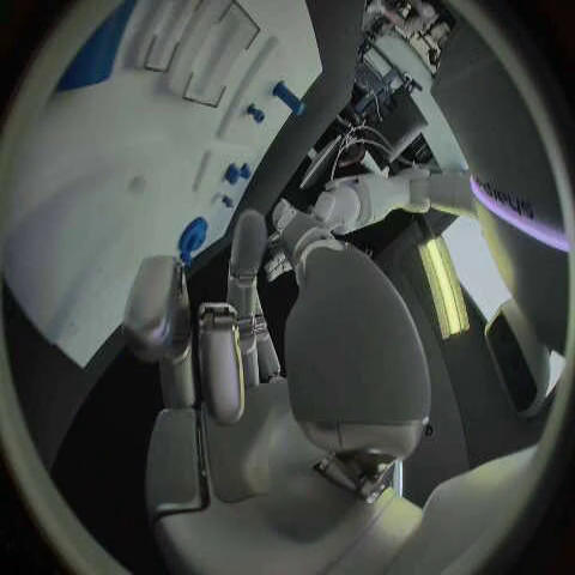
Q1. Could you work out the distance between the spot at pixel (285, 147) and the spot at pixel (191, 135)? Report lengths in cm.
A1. about 30.4 cm

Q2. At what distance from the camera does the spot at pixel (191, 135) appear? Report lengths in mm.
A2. about 116 mm

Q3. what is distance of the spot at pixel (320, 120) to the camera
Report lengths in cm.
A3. about 38.3 cm

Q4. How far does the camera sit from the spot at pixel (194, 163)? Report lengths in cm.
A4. about 14.8 cm

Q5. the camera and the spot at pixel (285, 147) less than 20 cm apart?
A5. no

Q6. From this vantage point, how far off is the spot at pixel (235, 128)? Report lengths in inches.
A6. about 6.2 in

